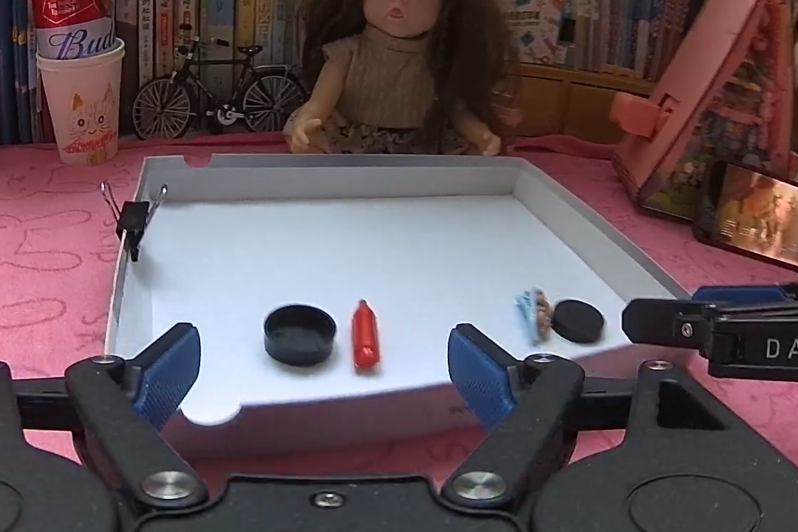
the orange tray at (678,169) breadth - Not in the image.
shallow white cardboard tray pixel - (537,198)
